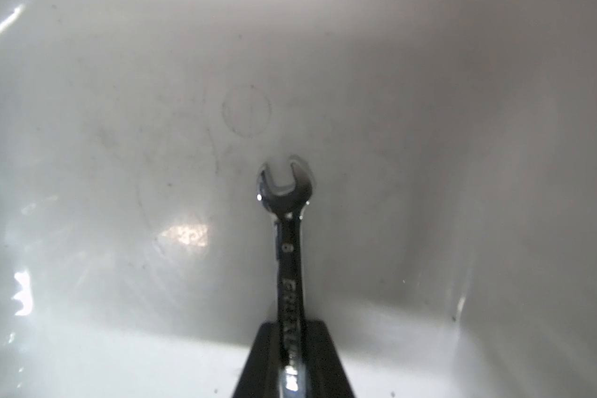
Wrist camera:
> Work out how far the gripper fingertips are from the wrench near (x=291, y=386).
Approx. 2.3 cm.
